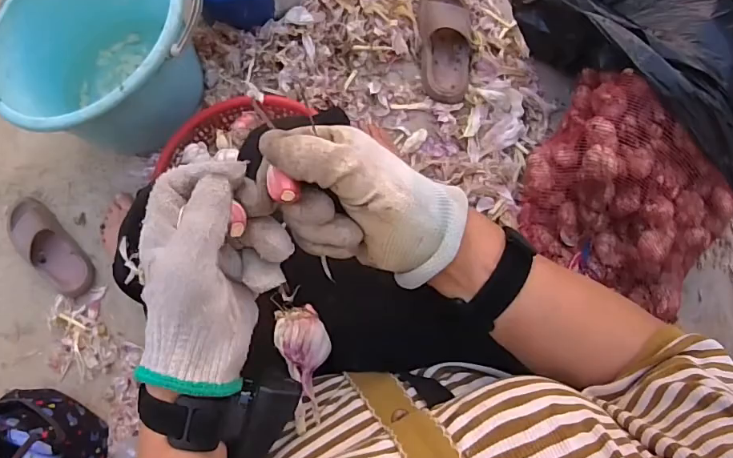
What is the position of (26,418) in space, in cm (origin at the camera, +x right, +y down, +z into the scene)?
(-53.2, 29.9, 60.7)

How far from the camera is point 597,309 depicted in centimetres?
28.6

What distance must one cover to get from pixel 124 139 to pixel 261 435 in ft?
1.956

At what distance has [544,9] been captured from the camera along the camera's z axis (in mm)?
724

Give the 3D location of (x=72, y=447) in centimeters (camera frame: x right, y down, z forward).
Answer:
(-45.7, 34.8, 62.7)

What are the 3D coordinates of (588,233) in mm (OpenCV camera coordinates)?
(381, -3, 780)

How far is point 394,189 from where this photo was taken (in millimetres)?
278

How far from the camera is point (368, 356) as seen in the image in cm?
41.3

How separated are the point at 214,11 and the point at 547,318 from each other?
735 millimetres

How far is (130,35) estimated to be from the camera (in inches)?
32.14

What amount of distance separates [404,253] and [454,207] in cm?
4.2

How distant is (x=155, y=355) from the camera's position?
0.850 feet

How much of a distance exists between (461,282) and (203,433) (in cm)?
18.4

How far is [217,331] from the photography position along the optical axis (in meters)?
0.267

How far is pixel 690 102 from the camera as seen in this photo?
0.621m

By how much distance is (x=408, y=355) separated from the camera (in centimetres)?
42.0

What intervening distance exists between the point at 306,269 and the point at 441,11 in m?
0.628
